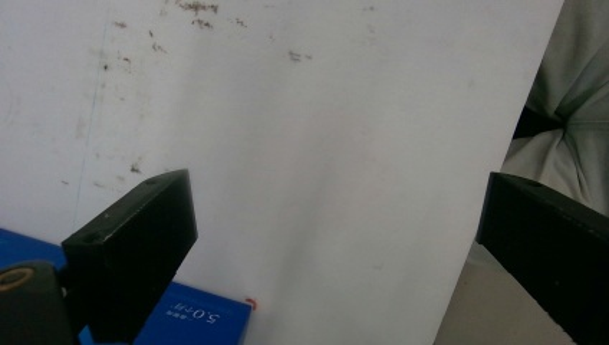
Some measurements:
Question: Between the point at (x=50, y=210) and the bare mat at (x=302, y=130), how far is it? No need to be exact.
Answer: about 0.21m

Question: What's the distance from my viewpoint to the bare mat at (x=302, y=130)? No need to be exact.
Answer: about 0.22m

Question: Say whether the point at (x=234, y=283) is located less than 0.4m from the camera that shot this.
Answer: yes

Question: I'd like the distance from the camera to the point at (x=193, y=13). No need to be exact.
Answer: about 0.22m

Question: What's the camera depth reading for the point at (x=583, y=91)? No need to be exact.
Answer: about 0.35m

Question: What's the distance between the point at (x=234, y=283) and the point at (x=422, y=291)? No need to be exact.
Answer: about 0.14m

